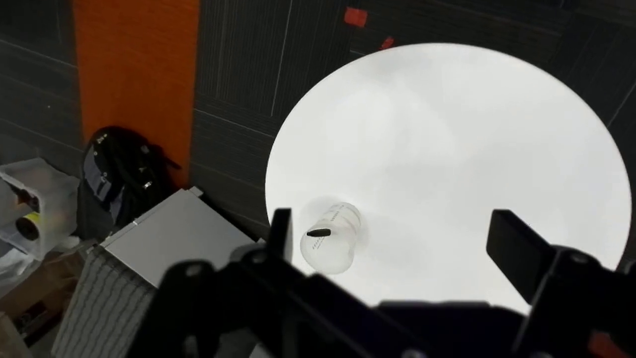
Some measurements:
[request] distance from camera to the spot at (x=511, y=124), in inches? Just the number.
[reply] 21.2
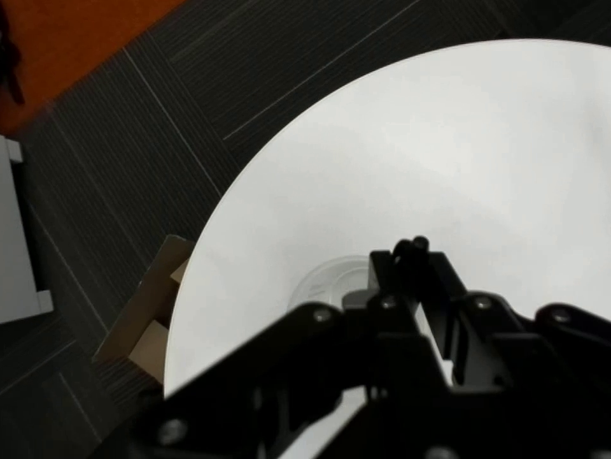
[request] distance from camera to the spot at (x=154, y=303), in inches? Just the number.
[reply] 40.7
